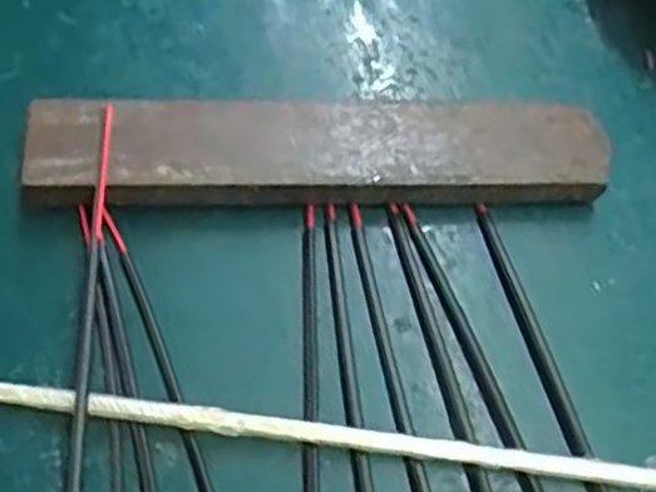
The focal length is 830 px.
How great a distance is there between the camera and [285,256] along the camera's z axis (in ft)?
0.949

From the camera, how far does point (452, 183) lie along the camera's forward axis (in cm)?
28.8

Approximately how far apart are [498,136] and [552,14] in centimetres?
7.6

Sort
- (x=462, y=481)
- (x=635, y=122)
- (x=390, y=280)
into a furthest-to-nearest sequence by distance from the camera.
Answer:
(x=635, y=122), (x=390, y=280), (x=462, y=481)

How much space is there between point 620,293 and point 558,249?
0.083 ft

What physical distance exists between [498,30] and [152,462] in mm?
211

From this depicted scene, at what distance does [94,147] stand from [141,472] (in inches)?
4.27

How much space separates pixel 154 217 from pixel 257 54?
0.076 metres

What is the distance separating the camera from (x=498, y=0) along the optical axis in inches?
13.44

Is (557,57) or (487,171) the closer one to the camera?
(487,171)

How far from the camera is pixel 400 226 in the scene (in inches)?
11.69

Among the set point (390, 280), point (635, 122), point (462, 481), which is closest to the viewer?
point (462, 481)

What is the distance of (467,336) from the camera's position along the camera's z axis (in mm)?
285

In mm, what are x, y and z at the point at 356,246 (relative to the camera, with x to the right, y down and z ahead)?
(10, 0, 294)

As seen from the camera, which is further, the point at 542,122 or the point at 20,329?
the point at 542,122

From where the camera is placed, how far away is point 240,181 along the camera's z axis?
0.918 feet

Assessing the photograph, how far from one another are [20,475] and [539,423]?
0.165 meters

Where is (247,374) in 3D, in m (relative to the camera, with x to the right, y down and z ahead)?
(-0.027, 0.043, 0.275)

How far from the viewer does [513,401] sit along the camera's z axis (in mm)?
277

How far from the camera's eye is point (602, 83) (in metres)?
0.329

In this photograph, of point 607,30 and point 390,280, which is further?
point 607,30

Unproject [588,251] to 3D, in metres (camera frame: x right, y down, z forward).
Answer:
(0.092, 0.002, 0.300)

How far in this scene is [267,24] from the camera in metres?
0.327
